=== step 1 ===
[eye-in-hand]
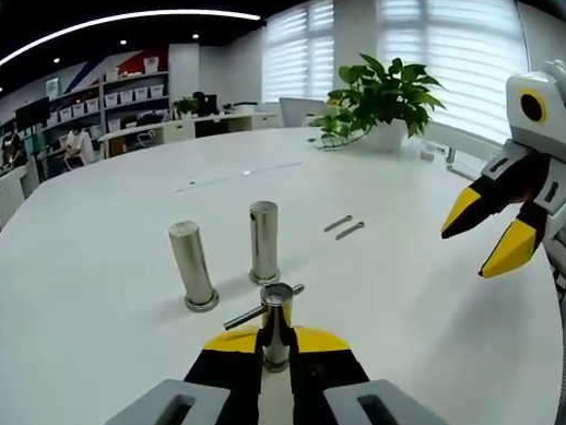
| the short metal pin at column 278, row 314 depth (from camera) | 0.1 m. |
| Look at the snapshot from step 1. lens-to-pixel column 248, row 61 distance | 4.2 m. |
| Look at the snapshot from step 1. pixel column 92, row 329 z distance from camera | 0.1 m. |
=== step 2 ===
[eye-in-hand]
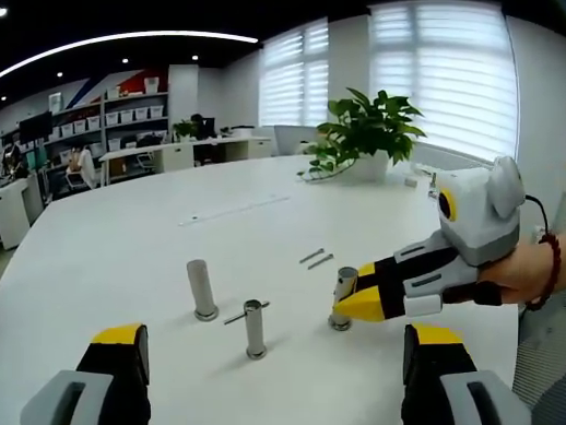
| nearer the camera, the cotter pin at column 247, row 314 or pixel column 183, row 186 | The cotter pin at column 247, row 314. |
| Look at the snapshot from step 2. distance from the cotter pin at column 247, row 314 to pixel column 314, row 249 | 0.2 m. |
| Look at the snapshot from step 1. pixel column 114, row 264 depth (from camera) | 0.2 m. |
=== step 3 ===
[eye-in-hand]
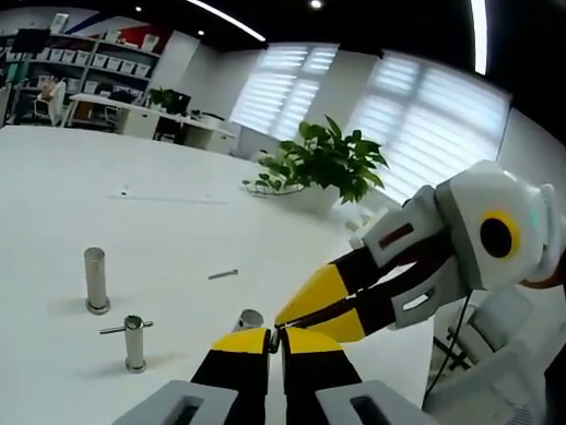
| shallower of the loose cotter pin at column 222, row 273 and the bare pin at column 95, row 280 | The bare pin. |
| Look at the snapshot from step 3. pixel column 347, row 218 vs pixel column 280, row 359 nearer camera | Pixel column 280, row 359. |
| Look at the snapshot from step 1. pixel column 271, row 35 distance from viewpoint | 3.5 m. |
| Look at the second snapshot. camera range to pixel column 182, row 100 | 4.5 m. |
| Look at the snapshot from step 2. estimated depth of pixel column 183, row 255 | 0.3 m. |
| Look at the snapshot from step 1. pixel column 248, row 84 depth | 4.4 m. |
